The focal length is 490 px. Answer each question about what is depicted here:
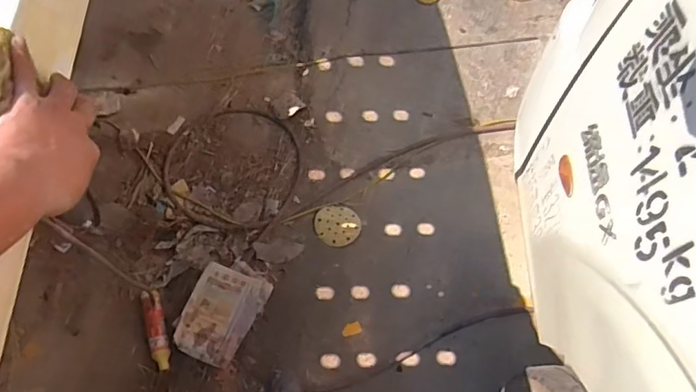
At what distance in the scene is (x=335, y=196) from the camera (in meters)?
1.594

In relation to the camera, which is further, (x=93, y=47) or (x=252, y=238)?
(x=93, y=47)

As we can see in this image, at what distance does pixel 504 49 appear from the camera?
1812 millimetres

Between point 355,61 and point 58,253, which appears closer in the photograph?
point 58,253

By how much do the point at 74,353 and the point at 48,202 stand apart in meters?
1.194

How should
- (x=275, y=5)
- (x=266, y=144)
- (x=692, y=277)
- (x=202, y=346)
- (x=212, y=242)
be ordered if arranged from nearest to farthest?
(x=692, y=277), (x=202, y=346), (x=212, y=242), (x=266, y=144), (x=275, y=5)

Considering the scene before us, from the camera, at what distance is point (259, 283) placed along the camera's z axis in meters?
1.411

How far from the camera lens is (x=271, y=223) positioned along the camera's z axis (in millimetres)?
1527

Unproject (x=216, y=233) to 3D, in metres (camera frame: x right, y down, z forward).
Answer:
(-0.407, 0.120, 1.508)

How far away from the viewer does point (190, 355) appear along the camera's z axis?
1348mm

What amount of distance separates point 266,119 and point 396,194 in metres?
0.511

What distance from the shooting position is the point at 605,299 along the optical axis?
71.0cm

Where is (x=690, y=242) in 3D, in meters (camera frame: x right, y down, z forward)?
(0.377, 0.053, 0.551)

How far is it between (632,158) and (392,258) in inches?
36.10

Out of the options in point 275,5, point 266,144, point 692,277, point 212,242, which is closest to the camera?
point 692,277

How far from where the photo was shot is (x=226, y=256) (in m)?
1.498

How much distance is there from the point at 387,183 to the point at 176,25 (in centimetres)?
100.0

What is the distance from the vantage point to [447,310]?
1436mm

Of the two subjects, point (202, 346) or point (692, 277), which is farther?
point (202, 346)

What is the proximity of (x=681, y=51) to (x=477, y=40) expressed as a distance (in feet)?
4.102

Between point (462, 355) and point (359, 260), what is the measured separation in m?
0.410

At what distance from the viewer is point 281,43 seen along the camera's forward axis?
71.97 inches

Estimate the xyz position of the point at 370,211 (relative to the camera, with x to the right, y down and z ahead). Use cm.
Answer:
(6.8, 5.4, 158.0)
